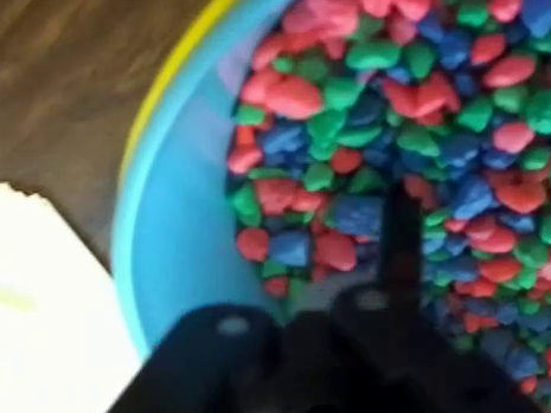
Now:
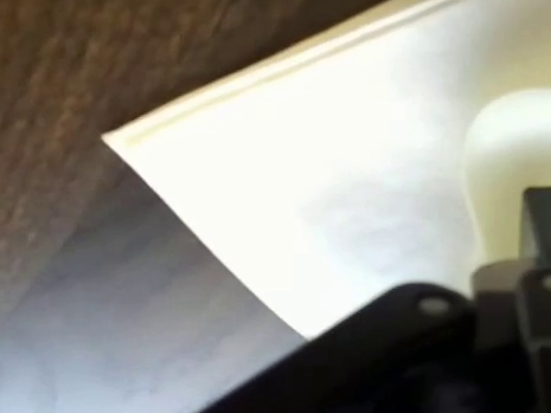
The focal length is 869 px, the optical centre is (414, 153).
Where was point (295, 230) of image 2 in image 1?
out of view
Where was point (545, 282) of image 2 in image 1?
on the gripper
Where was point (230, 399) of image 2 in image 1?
on the gripper
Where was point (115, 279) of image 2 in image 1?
out of view
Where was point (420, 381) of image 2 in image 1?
on the gripper
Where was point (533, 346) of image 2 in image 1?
on the gripper
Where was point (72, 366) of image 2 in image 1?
out of view
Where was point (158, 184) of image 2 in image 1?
out of view
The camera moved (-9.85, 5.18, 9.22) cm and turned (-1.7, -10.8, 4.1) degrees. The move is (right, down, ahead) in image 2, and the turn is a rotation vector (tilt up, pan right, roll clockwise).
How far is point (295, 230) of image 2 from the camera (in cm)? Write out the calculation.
Same point in image 1: out of view, so can't triangulate
Estimated depth ≈ 20.5 cm
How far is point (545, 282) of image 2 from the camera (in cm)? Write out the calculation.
Same point in image 1: it moves with the camera, so can't triangulate
Estimated depth ≈ 12.6 cm
